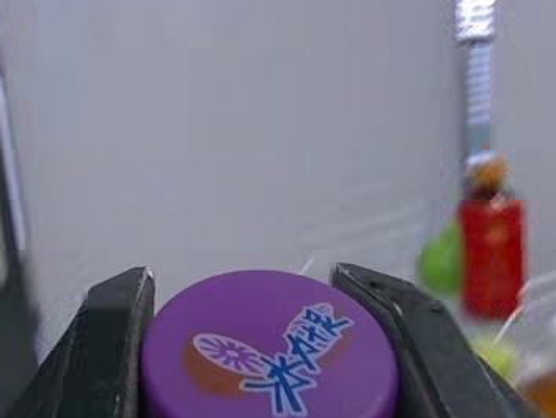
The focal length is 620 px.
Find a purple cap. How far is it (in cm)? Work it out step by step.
Position in the image: (270, 373)
Edge pixels: (146, 411), (393, 411)
Apparent size = 393 − 146 = 247 px
Physical size ≈ 2.7 cm
Distance = focal length × physical size / apparent size = 620 × 2.7 / 247 = 6.8 cm
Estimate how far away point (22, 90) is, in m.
0.657
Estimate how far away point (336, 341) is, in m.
0.073
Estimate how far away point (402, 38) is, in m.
0.901
